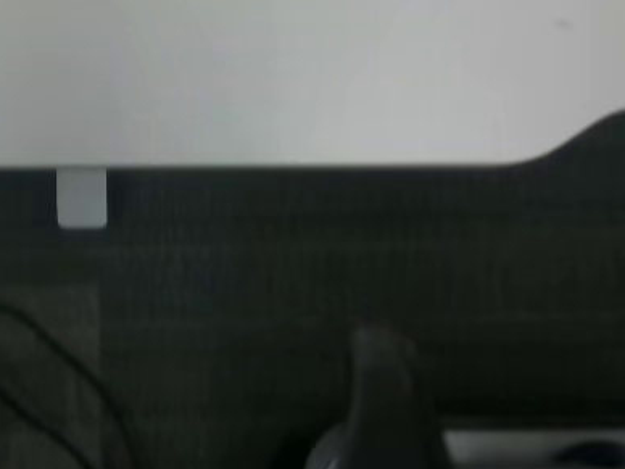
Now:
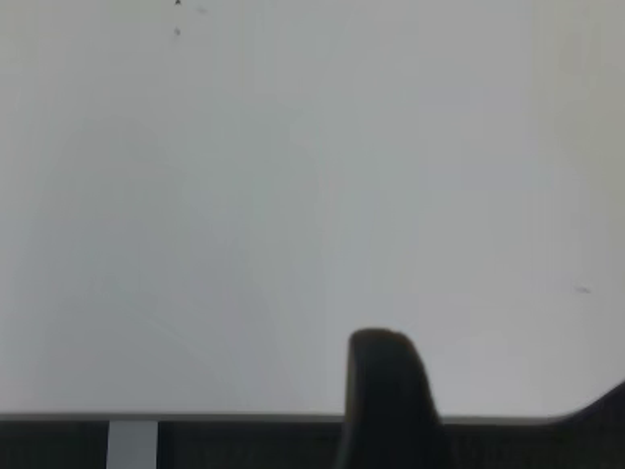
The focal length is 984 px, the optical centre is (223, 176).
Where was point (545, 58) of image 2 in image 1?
out of view
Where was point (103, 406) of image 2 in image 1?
[40, 159]
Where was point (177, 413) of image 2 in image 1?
[121, 165]
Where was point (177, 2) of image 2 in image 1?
out of view
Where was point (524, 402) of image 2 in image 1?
[488, 148]
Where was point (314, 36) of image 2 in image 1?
out of view
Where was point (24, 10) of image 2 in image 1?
out of view
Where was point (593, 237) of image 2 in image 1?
out of view
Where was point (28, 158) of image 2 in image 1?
out of view
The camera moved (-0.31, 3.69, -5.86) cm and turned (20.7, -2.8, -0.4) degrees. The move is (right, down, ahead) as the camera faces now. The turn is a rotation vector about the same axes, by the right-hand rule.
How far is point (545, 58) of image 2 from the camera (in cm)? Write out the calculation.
In image 1: out of view, so can't triangulate
Depth ≈ 55.0 cm
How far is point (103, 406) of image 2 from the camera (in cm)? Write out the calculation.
In image 1: (40, 159)
Lens distortion: small
Corrected for the turn = (40, 159) rotated by (-20.7, 2.8, 0.4) degrees = (79, 526)
Shift in y = 526 − 406 = 120 px
Pixels from centre = 526 − 176 = 350 px
Depth = (focal length × move down − pixels from centre × move ahead) / shift = (984 × 3.69 − 350 × (-5.86)) / 120 = (3630.96 − (-2051)) / 120 = 5681.96 / 120 = 47.3 cm
